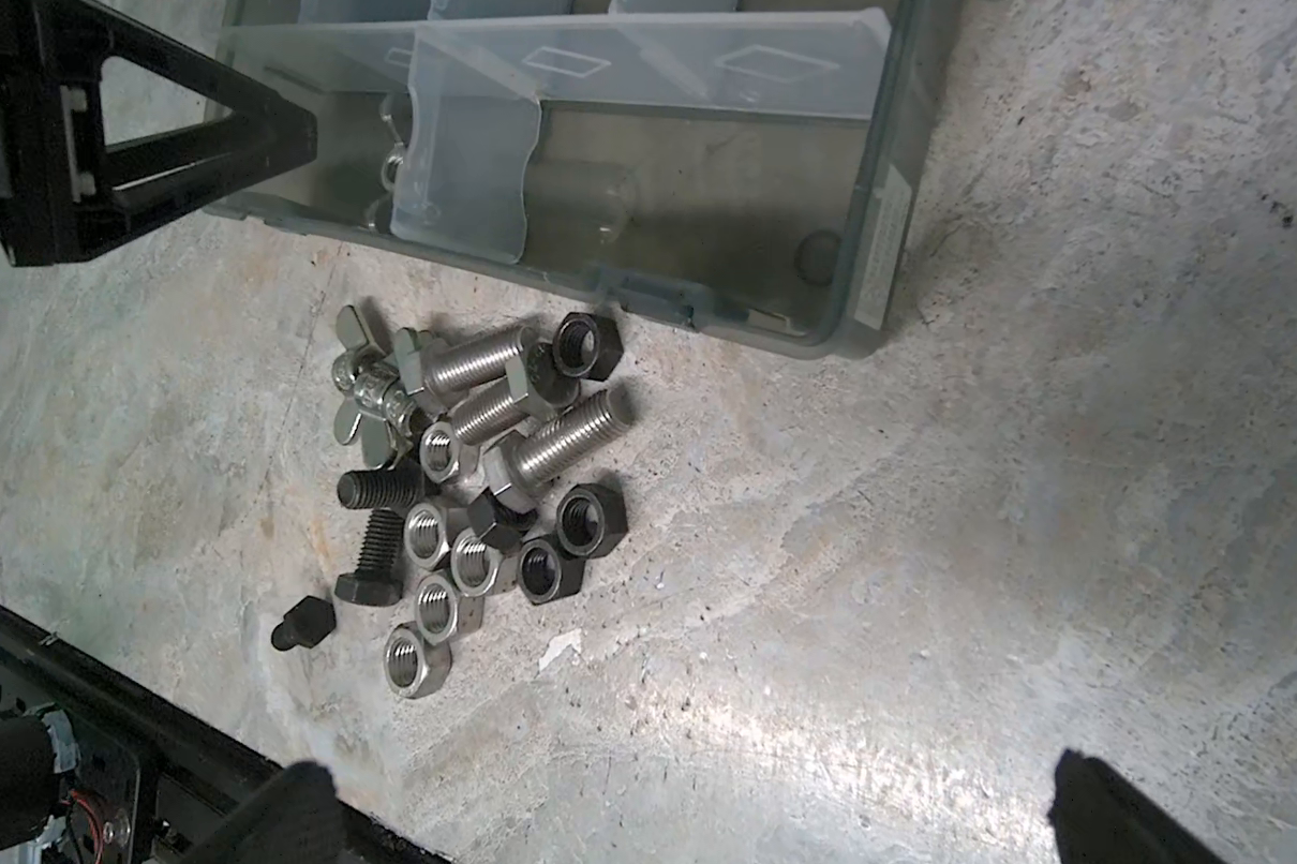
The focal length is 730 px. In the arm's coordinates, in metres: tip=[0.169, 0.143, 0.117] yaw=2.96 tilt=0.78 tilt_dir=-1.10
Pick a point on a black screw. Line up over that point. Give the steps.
Black screw: at (371, 586)
Where the gripper would land: (900, 638)
Offset right in the image ≈ -0.198 m
Offset up in the image ≈ 0.002 m
Image right, in the arm's axes = (cos(yaw), sin(yaw)) = (cos(2.96), sin(2.96)) = (-0.984, 0.181)
Image up, in the arm's axes = (-sin(yaw), cos(yaw)) = (-0.181, -0.984)
Move = offset right * image right + offset up * image up = -0.198 * (-0.984, 0.181) + 0.002 * (-0.181, -0.984) = (0.194, -0.038) m
Target = tip + move = (0.169, 0.143) + (0.194, -0.038) = (0.363, 0.105) m
Distance to move = sqrt(0.194^2 + (-0.038)^2) = 0.198 m
Lined up before moving (within 0.02 m)? 0.198 >= 0.02, so no
